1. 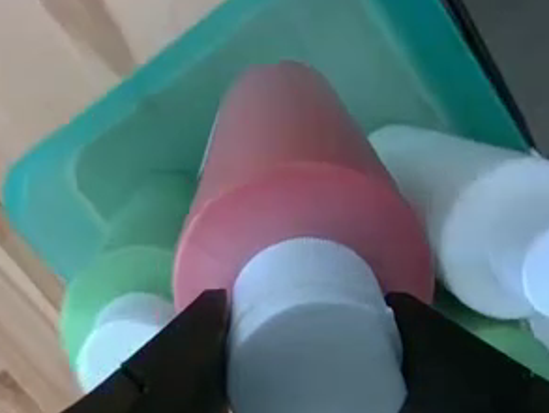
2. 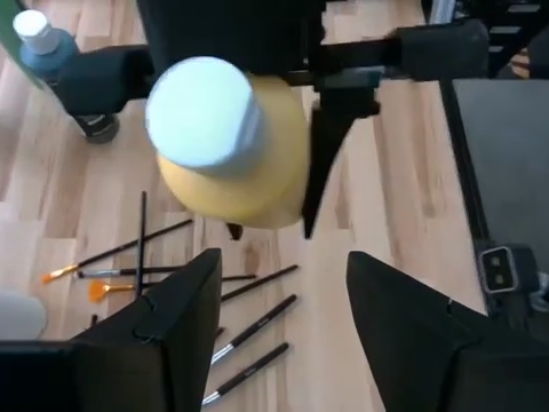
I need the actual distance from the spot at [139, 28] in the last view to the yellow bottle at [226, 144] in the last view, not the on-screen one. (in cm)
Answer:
51.8 centimeters.
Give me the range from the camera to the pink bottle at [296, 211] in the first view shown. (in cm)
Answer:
10.6 centimeters.
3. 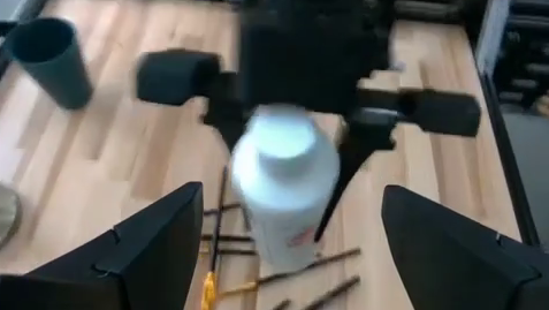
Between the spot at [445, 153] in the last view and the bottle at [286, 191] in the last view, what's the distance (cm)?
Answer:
43.1 centimeters.
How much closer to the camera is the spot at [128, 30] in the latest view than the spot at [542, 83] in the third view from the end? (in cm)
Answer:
56.6 centimeters.
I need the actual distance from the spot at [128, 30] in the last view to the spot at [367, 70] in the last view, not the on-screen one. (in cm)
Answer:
55.9 centimeters.
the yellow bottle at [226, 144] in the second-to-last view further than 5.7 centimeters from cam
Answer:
Yes.
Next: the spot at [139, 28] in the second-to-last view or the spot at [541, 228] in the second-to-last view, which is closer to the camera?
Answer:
The spot at [139, 28] in the second-to-last view.
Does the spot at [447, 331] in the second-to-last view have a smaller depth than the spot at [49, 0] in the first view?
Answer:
Yes.
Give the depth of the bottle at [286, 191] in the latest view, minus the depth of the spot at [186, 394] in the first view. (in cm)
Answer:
8.9 centimeters.
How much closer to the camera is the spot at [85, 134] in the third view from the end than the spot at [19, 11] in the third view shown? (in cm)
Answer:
28.2 centimeters.
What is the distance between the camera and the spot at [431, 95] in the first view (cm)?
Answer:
30.9 centimeters.
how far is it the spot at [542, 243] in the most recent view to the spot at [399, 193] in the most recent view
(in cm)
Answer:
47.6 centimeters.
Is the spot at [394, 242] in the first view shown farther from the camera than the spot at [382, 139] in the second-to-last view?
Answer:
No.
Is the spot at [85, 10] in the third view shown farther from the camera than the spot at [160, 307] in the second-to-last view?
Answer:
Yes.
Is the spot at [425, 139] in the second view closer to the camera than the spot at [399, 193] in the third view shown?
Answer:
No.
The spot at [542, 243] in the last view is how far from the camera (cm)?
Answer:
46.3 centimeters.
